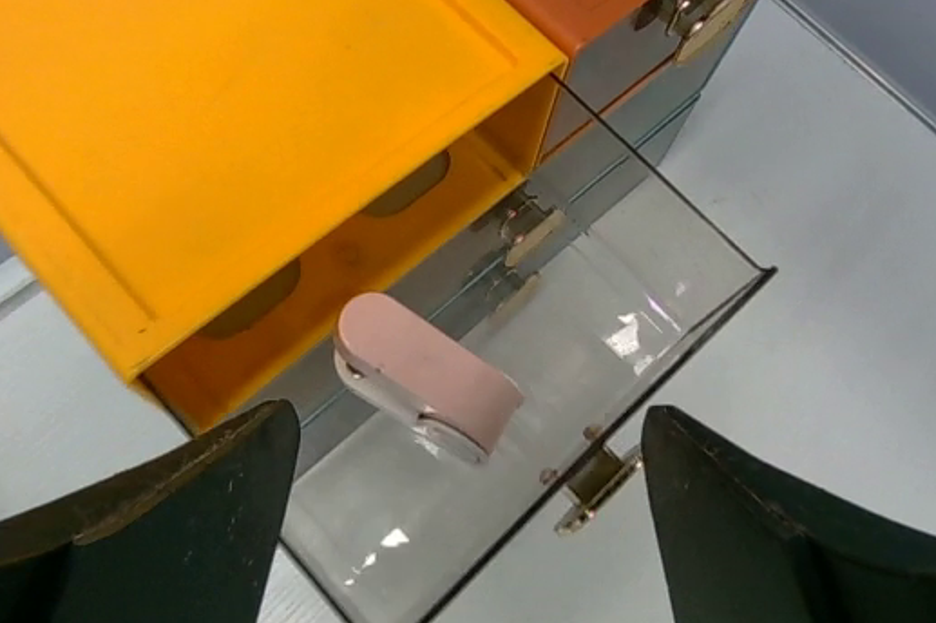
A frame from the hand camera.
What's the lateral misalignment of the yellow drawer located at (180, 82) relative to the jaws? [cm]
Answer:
left 8.6cm
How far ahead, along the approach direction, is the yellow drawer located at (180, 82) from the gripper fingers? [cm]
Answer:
~10.2cm
